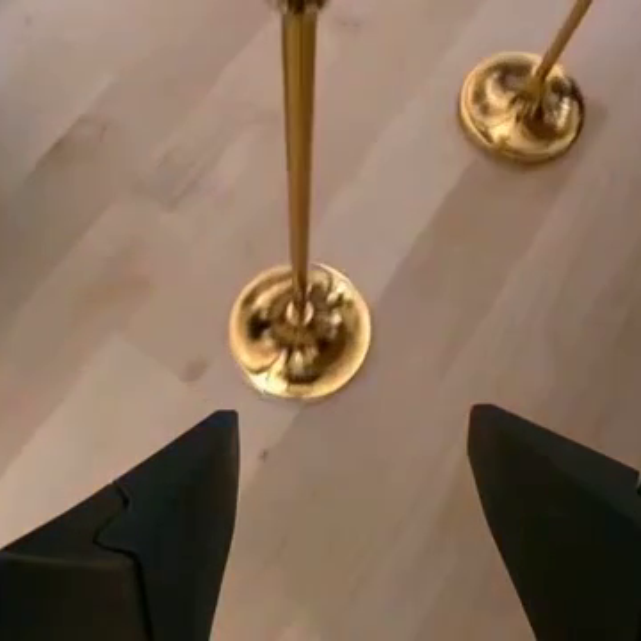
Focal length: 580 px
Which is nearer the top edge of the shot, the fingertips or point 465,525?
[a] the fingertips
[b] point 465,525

a

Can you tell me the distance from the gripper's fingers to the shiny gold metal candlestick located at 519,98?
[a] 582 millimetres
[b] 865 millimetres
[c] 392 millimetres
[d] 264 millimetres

d

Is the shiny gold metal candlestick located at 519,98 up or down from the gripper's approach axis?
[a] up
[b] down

a

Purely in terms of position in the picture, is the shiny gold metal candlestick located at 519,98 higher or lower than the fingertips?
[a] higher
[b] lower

a

